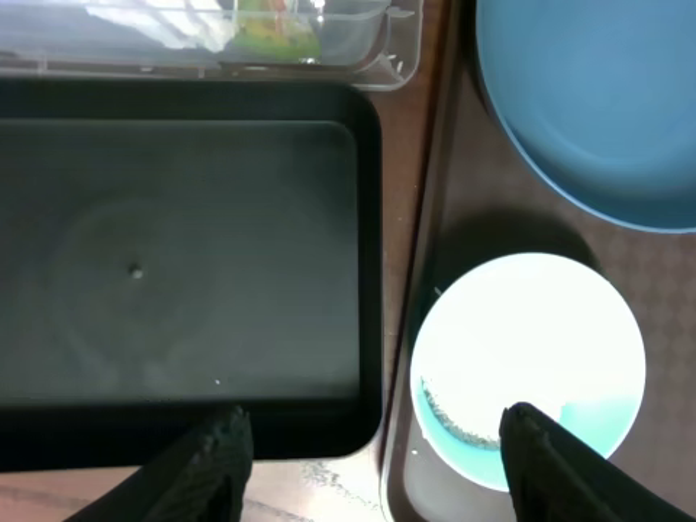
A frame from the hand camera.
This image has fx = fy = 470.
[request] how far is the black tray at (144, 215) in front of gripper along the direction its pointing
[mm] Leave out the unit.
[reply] 175
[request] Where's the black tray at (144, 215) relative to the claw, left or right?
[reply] left
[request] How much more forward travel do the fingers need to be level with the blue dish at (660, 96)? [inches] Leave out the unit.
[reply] 8.8
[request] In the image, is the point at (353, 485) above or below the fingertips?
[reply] Below.
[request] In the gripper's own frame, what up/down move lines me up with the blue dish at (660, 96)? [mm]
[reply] 38 up
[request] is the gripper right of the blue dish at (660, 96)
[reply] No.
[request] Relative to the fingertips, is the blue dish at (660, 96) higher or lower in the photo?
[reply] Higher.
